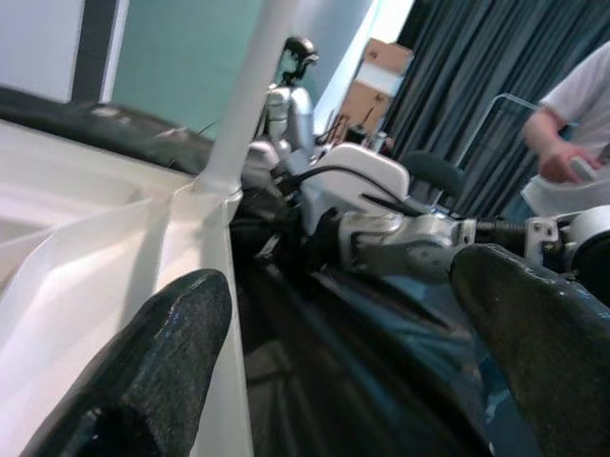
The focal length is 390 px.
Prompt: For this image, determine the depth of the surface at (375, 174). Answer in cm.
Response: 36.2 centimeters or so.

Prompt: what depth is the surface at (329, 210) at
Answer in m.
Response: That's 0.390 meters.

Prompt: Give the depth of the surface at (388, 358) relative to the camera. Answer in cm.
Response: Around 35.4 centimeters.

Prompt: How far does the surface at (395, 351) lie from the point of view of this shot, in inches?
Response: About 14.2 inches from the camera.

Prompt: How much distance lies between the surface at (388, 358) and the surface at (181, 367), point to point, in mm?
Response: Best guess: 315 millimeters.

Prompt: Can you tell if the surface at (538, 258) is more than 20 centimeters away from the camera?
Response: yes

